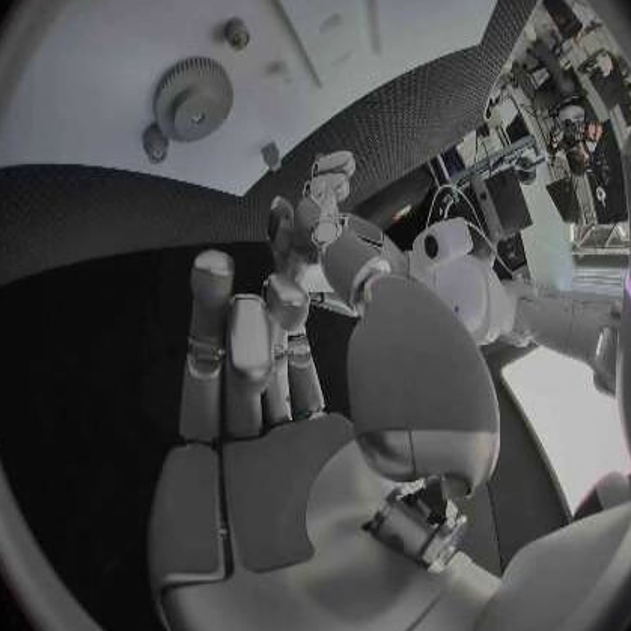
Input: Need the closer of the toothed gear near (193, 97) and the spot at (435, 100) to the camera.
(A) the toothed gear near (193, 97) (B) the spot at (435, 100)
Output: (A) the toothed gear near (193, 97)
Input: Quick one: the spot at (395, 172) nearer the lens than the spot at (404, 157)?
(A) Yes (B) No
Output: (B) No
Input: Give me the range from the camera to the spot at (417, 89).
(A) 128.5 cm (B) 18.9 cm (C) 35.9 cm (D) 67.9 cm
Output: (B) 18.9 cm
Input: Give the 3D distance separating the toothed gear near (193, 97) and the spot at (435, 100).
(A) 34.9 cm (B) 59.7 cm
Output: (A) 34.9 cm
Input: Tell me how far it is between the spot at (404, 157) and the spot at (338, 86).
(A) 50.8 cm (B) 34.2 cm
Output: (B) 34.2 cm
